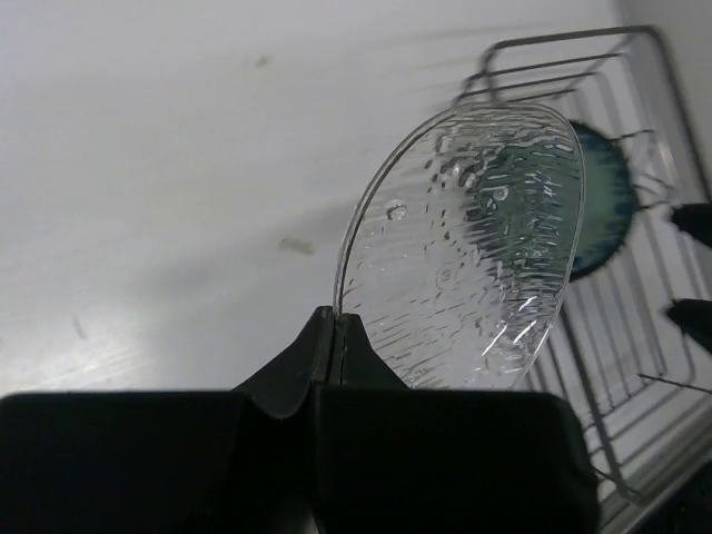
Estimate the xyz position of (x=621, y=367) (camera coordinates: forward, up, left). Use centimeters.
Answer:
(52.4, -11.7, -32.1)

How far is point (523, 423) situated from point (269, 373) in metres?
0.066

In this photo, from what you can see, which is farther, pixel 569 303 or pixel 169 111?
pixel 569 303

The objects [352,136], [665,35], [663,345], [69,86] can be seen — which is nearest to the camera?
[69,86]

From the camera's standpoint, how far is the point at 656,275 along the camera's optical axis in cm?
57.1

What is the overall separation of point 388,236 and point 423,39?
38.3 cm

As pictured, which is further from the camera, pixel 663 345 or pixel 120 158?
pixel 663 345

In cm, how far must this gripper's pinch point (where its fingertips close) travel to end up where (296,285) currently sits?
23.0

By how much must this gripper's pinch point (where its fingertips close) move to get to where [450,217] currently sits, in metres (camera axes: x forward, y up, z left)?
(0.031, 0.039, -0.045)

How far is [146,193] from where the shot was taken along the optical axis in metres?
0.335

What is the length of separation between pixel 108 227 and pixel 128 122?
8.4 cm

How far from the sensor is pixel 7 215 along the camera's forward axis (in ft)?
0.976

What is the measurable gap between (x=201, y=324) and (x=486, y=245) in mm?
235

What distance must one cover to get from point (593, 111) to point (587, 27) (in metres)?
0.118

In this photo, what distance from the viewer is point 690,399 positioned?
0.576 meters

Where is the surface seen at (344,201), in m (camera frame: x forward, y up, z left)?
(0.401, 0.063, 0.011)

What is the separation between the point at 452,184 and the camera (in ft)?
0.568

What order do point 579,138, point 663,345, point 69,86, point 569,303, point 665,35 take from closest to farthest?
point 69,86
point 579,138
point 569,303
point 663,345
point 665,35

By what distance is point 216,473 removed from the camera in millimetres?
35

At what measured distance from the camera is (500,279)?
20.7 centimetres

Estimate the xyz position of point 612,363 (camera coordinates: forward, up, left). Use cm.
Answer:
(51.8, -11.0, -30.7)

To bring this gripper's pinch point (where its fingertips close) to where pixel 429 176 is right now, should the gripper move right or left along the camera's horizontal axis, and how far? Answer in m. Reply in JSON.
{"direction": "right", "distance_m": 0.034}

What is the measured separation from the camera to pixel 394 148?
1.383 feet

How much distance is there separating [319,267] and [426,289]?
20.9 cm

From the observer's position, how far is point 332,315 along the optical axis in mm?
136

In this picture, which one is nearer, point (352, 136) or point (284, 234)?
point (284, 234)

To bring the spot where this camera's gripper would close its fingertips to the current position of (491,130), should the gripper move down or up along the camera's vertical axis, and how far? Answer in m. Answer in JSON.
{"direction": "up", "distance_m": 0.072}
